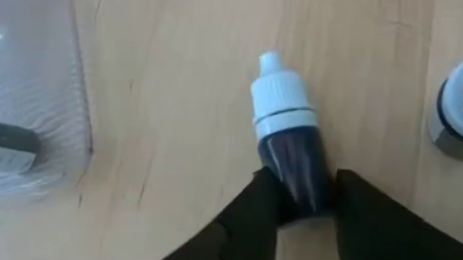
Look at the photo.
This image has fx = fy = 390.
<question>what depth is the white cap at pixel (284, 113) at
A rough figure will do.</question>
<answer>I'd say 10 centimetres.</answer>
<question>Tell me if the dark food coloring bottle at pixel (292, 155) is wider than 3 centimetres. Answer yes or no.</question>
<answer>no</answer>
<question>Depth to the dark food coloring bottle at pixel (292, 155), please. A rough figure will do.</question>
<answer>Its depth is about 10 centimetres.</answer>
